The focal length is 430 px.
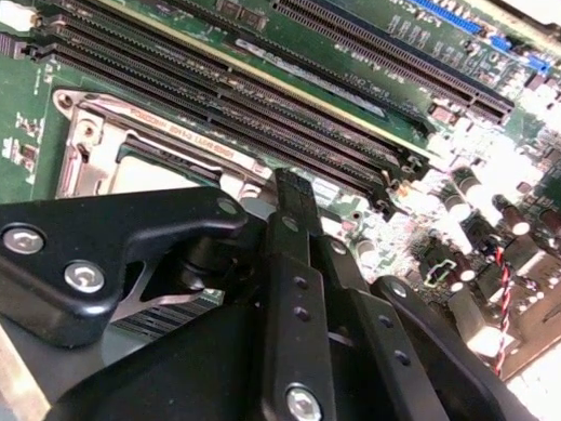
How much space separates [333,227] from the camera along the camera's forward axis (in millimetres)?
180

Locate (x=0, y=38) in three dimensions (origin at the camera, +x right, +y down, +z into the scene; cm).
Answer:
(-8.9, -5.5, 13.1)

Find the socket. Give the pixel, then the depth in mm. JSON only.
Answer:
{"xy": [88, 136], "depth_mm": 161}

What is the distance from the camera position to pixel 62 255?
0.071 metres

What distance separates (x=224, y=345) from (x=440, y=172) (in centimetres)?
10.9

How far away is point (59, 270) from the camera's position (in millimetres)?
68

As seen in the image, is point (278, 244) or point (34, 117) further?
point (34, 117)

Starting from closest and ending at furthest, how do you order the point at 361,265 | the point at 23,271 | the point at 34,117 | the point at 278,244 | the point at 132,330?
1. the point at 23,271
2. the point at 278,244
3. the point at 34,117
4. the point at 361,265
5. the point at 132,330

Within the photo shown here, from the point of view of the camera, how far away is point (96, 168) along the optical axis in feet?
0.550

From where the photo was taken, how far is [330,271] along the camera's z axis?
0.113 meters

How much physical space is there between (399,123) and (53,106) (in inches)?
5.10

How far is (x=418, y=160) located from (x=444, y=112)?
21mm

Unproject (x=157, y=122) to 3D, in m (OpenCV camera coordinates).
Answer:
(-0.047, -0.034, 0.163)

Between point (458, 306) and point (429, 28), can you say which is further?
point (458, 306)

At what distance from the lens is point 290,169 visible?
0.173m

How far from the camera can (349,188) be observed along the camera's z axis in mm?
172

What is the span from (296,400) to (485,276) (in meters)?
0.160

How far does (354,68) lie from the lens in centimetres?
15.3
